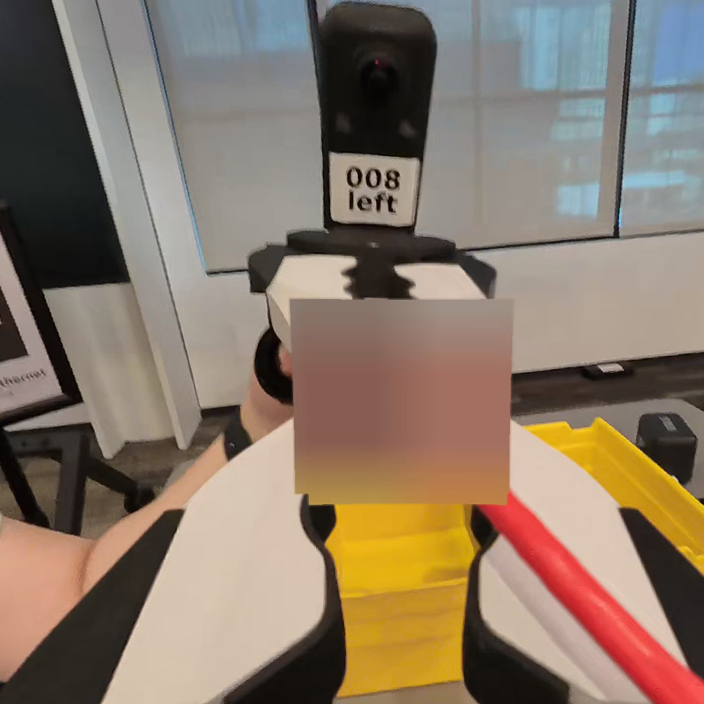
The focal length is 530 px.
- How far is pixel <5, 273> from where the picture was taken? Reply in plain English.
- 0.86 metres or so.
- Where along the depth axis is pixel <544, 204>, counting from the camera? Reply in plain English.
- About 2.94 metres from the camera.
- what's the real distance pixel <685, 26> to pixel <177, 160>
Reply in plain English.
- Around 2.58 metres, point to point.
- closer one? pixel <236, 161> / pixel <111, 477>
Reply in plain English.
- Pixel <111, 477>, by the look of it.
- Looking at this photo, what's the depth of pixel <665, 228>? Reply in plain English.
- 2.98 metres, roughly.
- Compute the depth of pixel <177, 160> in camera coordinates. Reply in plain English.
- 2.77 metres from the camera.
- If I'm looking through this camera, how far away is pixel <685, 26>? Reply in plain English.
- It's roughly 2.78 metres from the lens.
